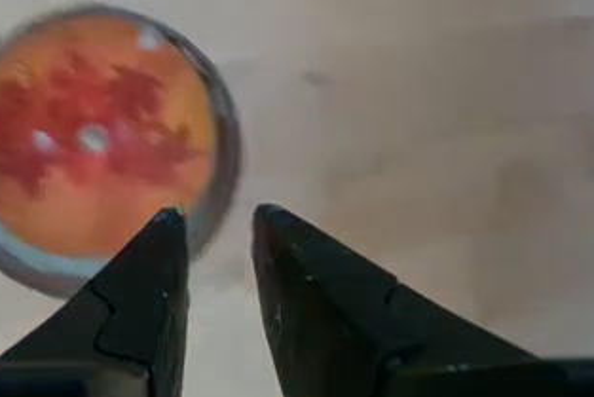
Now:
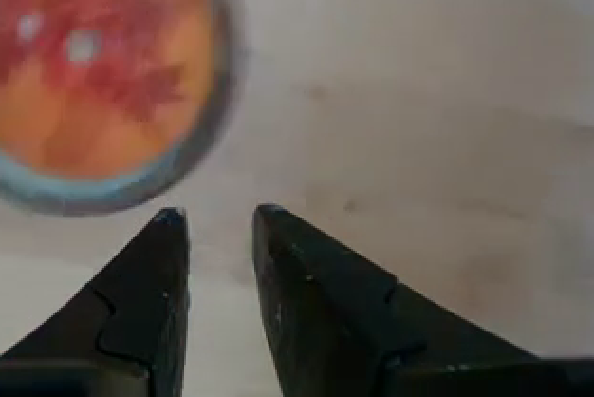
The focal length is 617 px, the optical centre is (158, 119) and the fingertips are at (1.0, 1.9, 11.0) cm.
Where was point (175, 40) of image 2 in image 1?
[173, 105]
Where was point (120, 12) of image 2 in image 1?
[117, 98]
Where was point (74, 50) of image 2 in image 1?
[89, 144]
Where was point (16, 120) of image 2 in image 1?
[58, 222]
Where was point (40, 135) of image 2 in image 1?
[84, 228]
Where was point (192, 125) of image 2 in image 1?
[213, 170]
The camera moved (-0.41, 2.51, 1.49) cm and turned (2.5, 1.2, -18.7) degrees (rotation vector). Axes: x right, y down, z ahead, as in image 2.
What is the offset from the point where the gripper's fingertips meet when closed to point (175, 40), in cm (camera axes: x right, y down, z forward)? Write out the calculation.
Match in image 1: (173, 105)
Lens distortion: small
Corrected for the turn = (173, 105) rotated by (-2.5, -1.2, 18.7) degrees = (160, 135)
Parallax in y = 135 - 40 = 95 px
Pixels from centre = 135 - 119 = 16 px
Depth = (focal length * move down - pixels from centre * move ahead) / parallax = (617 * 2.51 - 16 * 1.49) / 95 = (1548.67 - 23.84) / 95 = 1524.83 / 95 = 16.1 cm
Right of the camera = (x - centre x) * depth / focal length = (175 - 158) * 16.1 / 617 = 0.4 cm
Down from the camera = (y - centre y) * depth / focal length = (40 - 119) * 16.1 / 617 = -2.1 cm
Offset = (right, down, depth) - fingertips = (0.4, -2.1, 16.1) - (1.0, 1.9, 11.0) = (-0.6, -4.0, 5.1) cm
Would closing now pinch that exact spot? no
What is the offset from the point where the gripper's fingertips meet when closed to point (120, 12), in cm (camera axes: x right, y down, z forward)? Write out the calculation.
Match in image 1: (117, 98)
Lens distortion: small
Corrected for the turn = (117, 98) rotated by (-2.5, -1.2, 18.7) degrees = (109, 110)
Parallax in y = 110 - 12 = 98 px
Pixels from centre = 110 - 119 = -9 px
Depth = (focal length * move down - pixels from centre * move ahead) / parallax = (617 * 2.51 - (-9) * 1.49) / 98 = (1548.67 - (-13.41)) / 98 = 1562.08 / 98 = 15.9 cm
Right of the camera = (x - centre x) * depth / focal length = (120 - 158) * 15.9 / 617 = -1.0 cm
Down from the camera = (y - centre y) * depth / focal length = (12 - 119) * 15.9 / 617 = -2.8 cm
Offset = (right, down, depth) - fingertips = (-1.0, -2.8, 15.9) - (1.0, 1.9, 11.0) = (-2.0, -4.7, 4.9) cm
Would closing now pinch that exact spot? no
